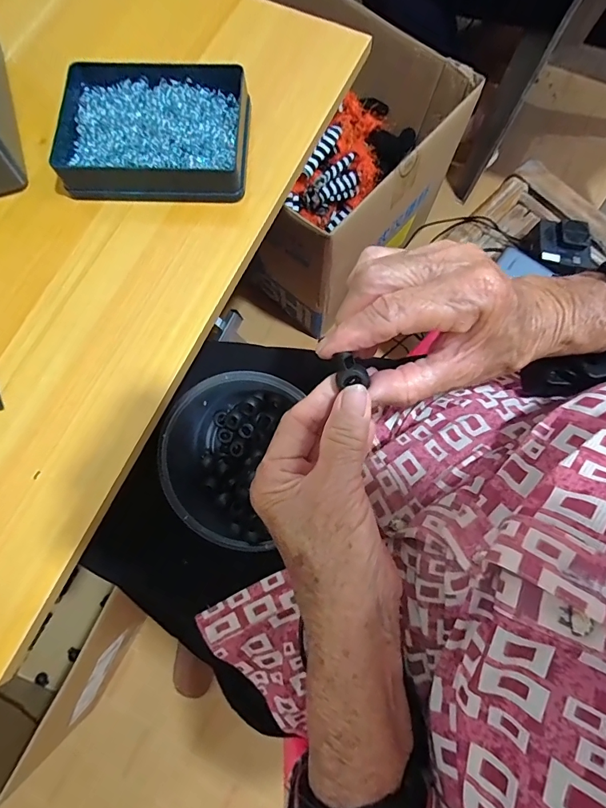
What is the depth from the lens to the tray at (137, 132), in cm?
33.9
